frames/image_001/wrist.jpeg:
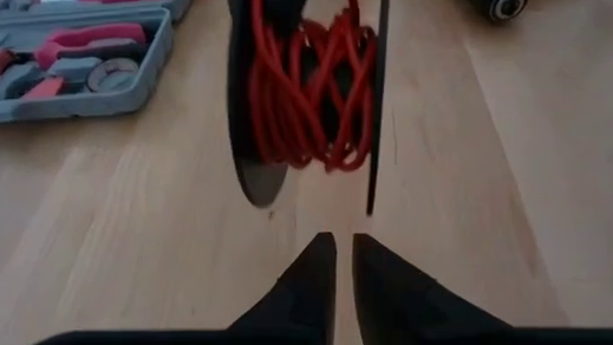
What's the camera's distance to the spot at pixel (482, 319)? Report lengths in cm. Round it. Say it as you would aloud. six centimetres
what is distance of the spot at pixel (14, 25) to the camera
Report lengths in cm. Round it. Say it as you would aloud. thirty-seven centimetres
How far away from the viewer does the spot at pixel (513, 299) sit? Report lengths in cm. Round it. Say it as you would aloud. eighteen centimetres
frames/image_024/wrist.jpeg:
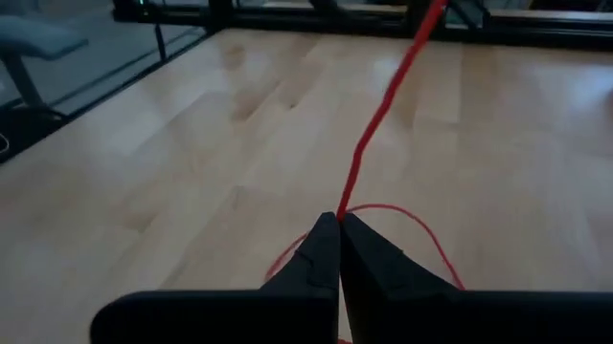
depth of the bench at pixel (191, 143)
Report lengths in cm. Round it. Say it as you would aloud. thirty-one centimetres
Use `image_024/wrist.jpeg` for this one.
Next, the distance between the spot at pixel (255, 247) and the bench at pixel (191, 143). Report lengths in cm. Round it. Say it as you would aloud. fifteen centimetres
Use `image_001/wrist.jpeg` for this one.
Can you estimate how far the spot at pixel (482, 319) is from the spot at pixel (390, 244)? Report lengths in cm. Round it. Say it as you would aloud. fifteen centimetres
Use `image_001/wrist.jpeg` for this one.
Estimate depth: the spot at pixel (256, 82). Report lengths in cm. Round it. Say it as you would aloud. ten centimetres
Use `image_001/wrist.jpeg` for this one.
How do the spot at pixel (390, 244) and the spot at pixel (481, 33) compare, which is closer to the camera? the spot at pixel (390, 244)
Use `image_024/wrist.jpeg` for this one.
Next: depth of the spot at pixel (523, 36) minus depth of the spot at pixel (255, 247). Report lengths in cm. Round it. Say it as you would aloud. twenty-one centimetres
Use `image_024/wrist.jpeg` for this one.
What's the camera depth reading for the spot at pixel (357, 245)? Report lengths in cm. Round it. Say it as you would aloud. eight centimetres
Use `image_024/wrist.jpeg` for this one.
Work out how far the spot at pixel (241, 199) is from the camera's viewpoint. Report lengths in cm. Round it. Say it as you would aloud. twenty-five centimetres
